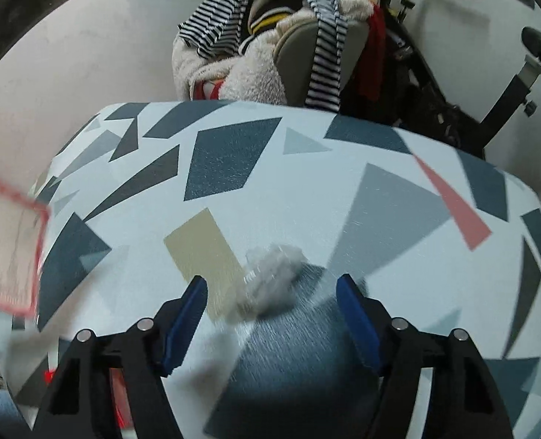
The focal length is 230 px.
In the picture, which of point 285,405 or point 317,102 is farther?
point 317,102

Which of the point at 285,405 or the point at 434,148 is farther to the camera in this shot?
the point at 434,148

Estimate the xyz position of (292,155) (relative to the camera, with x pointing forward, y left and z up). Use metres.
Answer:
(0.233, -0.023, 0.067)

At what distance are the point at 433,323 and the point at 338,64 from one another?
0.506m

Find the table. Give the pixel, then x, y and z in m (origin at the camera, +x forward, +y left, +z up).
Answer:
[347, 177], at (0.209, -0.074, 0.041)

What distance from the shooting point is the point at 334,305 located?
0.464ft

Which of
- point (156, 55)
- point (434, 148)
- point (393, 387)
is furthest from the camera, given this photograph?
point (156, 55)

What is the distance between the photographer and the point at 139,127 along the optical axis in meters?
0.319

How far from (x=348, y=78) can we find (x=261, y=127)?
15.92 inches

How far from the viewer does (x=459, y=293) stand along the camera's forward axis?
0.422 feet

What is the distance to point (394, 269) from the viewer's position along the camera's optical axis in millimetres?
150

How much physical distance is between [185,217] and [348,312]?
0.513 ft

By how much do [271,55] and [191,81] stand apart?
1.139ft

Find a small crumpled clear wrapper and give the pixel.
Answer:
(272, 277)

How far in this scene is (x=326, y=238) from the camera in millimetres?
173

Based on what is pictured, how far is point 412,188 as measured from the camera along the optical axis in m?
0.195

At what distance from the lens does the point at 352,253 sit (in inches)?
6.40

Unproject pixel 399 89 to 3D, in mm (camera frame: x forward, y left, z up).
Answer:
(642, -471, 482)

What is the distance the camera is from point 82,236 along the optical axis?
19.5cm
